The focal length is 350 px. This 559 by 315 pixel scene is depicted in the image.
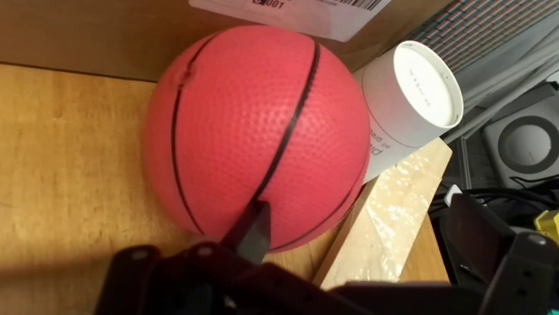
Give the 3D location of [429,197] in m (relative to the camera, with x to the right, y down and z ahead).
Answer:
(0.126, 0.034, 0.291)

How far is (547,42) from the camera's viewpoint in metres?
1.317

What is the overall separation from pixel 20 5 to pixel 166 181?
10.9 cm

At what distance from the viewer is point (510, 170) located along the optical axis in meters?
2.044

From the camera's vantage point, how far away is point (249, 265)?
3.90 inches

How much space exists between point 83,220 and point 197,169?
0.093 meters

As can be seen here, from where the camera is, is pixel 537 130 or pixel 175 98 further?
pixel 537 130

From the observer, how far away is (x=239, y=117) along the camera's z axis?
0.141 m

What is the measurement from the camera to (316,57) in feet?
0.516

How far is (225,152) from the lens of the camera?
142mm

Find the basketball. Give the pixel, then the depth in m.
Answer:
(260, 125), 0.141 m

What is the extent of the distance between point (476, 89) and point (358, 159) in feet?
5.521

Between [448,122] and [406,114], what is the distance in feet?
0.119

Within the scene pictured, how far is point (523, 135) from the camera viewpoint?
205.2 cm

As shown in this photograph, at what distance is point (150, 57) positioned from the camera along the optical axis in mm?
216

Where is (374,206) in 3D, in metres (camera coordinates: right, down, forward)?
(0.072, 0.037, 0.264)

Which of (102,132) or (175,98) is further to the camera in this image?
(102,132)

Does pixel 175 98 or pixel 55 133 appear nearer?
pixel 175 98
